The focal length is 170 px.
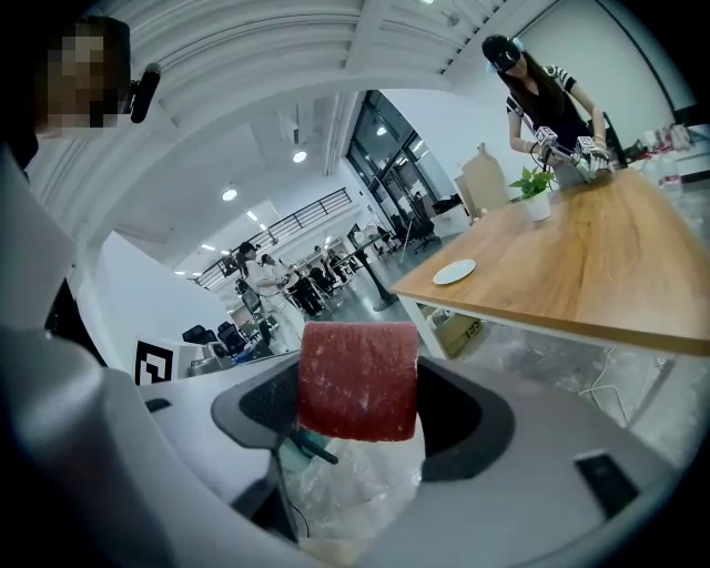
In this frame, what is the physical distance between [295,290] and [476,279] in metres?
3.856

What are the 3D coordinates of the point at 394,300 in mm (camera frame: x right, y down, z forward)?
(466, 249, 2032)

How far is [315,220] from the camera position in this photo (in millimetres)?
6073

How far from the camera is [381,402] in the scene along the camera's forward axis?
0.254ft

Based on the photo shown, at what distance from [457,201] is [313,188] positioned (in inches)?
207.46

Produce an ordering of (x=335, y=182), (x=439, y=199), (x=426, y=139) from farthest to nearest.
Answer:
(x=335, y=182), (x=439, y=199), (x=426, y=139)

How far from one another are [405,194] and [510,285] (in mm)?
5378

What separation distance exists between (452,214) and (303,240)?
4.926 meters

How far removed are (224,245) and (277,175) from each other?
3.478 metres

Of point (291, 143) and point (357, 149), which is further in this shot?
point (357, 149)

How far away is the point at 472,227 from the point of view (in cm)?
91.6

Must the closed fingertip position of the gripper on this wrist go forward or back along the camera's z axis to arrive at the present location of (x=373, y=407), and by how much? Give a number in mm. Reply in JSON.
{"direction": "back", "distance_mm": 30}

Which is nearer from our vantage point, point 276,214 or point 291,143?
point 291,143

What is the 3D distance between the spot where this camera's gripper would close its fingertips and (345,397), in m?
0.029

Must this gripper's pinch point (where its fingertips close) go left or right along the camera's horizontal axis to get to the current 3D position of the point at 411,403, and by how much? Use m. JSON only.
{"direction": "right", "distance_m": 0.036}

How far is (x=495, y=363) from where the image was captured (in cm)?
79.0

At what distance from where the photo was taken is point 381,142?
14.076 ft

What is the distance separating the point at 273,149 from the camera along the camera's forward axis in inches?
171.04

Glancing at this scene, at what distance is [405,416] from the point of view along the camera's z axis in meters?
0.073

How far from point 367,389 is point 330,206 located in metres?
6.794

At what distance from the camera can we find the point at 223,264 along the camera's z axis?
17.884 ft

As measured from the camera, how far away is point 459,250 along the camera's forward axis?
71.8 cm

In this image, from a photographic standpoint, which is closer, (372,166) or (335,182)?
(372,166)

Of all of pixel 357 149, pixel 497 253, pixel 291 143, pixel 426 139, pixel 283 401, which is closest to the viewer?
pixel 283 401

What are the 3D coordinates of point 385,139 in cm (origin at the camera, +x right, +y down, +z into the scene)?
(85.3, -415.9, 406.5)

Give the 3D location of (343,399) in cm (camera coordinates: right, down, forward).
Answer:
(-0.7, 6.5, 8.0)

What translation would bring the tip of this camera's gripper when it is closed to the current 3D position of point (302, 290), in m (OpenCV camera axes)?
(-1.276, 0.187, 3.748)
